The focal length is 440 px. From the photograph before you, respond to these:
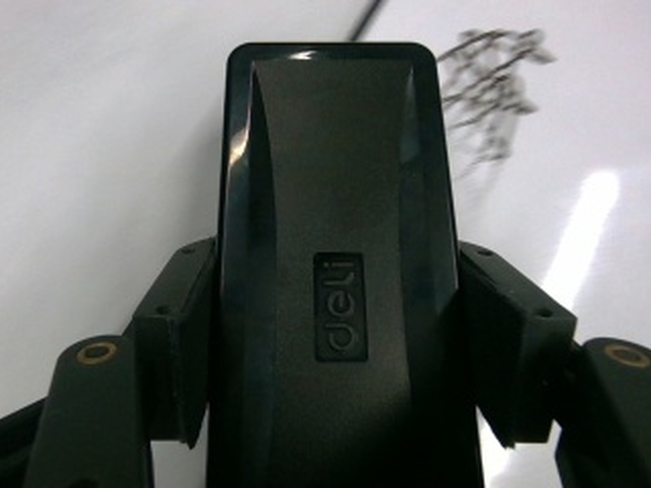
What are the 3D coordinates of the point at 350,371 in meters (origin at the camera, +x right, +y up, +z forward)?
(0.004, -0.021, 0.074)

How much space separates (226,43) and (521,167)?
101 mm

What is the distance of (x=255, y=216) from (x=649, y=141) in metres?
0.12

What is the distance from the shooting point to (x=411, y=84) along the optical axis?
0.299ft

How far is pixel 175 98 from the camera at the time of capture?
13.8cm

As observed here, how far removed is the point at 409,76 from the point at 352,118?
1.5 centimetres

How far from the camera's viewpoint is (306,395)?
0.07m

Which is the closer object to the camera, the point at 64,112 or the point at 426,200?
the point at 426,200

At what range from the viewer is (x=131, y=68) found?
5.57 inches

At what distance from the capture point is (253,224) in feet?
0.27

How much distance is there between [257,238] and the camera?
0.262 ft

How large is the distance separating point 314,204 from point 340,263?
12 mm

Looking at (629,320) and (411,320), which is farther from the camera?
(629,320)

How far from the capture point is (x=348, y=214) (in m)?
0.08

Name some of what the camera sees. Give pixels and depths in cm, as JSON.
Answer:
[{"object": "black eraser", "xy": [334, 253], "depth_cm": 8.0}]

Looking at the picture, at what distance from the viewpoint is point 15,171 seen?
0.427ft

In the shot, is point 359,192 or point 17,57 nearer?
point 359,192

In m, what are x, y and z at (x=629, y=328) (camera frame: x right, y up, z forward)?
(0.077, -0.022, 0.118)
